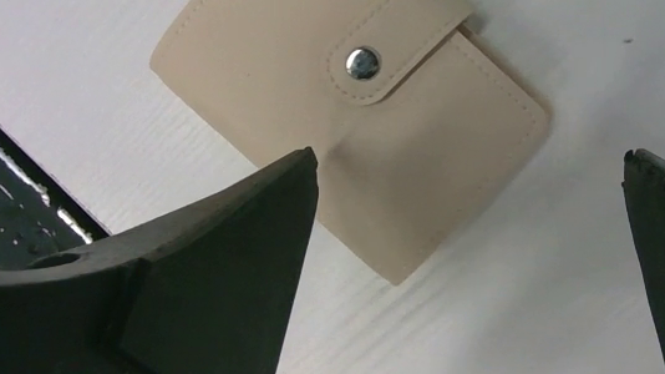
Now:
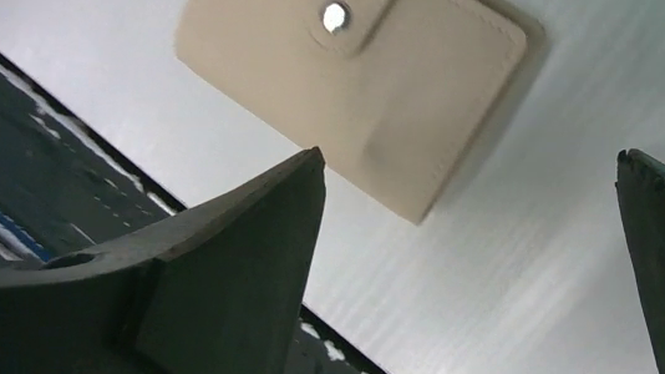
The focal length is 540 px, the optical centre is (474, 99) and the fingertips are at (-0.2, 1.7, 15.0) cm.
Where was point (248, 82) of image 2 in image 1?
[238, 111]
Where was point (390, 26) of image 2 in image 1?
[415, 83]
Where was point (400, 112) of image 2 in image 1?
[407, 170]
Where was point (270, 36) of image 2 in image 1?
[278, 68]
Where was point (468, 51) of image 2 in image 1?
[490, 122]
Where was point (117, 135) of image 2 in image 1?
[31, 135]
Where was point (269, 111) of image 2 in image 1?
[254, 146]
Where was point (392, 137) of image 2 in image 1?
[391, 194]
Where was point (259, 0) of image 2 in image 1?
[274, 28]
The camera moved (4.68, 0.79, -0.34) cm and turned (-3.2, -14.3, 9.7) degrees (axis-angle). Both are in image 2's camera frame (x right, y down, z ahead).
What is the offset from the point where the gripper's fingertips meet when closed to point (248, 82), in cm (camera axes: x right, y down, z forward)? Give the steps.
Match in image 1: (238, 111)
Lens distortion: small
Without the rotation = (238, 111) rotated by (3.2, 14.3, -9.7) degrees = (388, 107)
Shift in x = 388 - 248 = 140 px
Pixels from centre = 388 - 474 = -86 px
Depth = (focal length · move right - pixels from centre · move ahead) / shift = (540 · 4.68 - (-86) · (-0.34)) / 140 = (2527.2 - 29.24) / 140 = 2497.96 / 140 = 17.8 cm
Right of the camera = (x - centre x) · depth / focal length = (248 - 474) · 17.8 / 540 = -7.4 cm
Down from the camera = (y - centre y) · depth / focal length = (82 - 99) · 17.8 / 540 = -0.6 cm
Offset = (right, down, depth) - fingertips = (-7.4, -0.6, 17.8) - (-0.2, 1.7, 15.0) = (-7.2, -2.3, 2.8) cm
Between the fingers? no
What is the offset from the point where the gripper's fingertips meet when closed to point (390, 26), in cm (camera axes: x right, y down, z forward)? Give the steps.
Match in image 1: (415, 83)
Lens distortion: small
Without the rotation = (415, 83) rotated by (3.2, 14.3, -9.7) degrees = (545, 51)
Shift in x = 545 - 390 = 155 px
Pixels from centre = 545 - 474 = 71 px
Depth = (focal length · move right - pixels from centre · move ahead) / shift = (540 · 4.68 - 71 · (-0.34)) / 155 = (2527.2 - (-24.14)) / 155 = 2551.34 / 155 = 16.5 cm
Right of the camera = (x - centre x) · depth / focal length = (390 - 474) · 16.5 / 540 = -2.6 cm
Down from the camera = (y - centre y) · depth / focal length = (26 - 99) · 16.5 / 540 = -2.2 cm
Offset = (right, down, depth) - fingertips = (-2.6, -2.2, 16.5) - (-0.2, 1.7, 15.0) = (-2.4, -3.9, 1.5) cm
Between the fingers? no
